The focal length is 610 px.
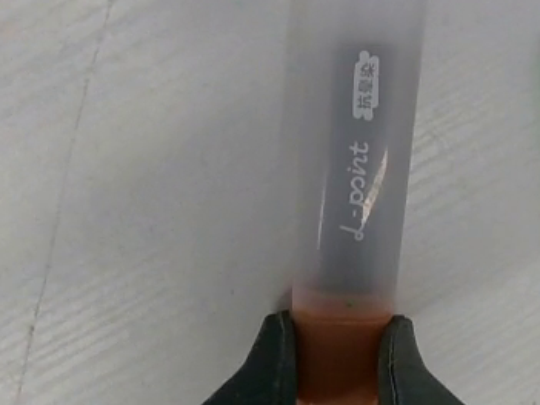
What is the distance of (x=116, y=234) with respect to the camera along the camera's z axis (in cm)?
14.1

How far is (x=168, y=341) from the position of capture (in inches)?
5.93

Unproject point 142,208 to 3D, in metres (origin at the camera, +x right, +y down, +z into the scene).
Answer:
(-0.028, 0.002, 0.140)

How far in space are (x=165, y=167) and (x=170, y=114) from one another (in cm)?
1.2

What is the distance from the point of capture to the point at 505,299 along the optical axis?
0.508 ft

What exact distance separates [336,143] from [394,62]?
0.02 meters

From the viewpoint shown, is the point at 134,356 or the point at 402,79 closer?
the point at 402,79

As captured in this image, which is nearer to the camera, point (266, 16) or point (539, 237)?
point (266, 16)

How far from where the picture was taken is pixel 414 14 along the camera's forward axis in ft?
0.42

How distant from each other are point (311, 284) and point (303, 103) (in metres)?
0.04

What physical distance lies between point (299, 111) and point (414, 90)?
2.6cm

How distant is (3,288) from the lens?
0.14m

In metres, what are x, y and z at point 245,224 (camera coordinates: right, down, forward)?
(-0.005, 0.005, 0.143)

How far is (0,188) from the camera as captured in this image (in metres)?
0.14

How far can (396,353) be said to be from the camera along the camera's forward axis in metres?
0.12

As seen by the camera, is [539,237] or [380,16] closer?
[380,16]

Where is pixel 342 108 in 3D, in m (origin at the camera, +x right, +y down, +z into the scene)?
(0.016, -0.020, 0.131)

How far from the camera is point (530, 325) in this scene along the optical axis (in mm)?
158

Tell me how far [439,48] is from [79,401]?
12.1 centimetres

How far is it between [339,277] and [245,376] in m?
0.04

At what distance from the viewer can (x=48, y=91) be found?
0.13 m
